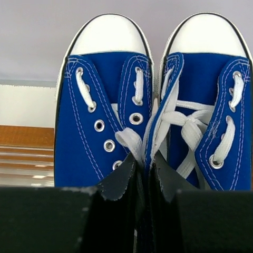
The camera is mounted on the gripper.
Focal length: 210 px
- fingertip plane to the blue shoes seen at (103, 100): 3.1 cm
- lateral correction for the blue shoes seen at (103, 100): left
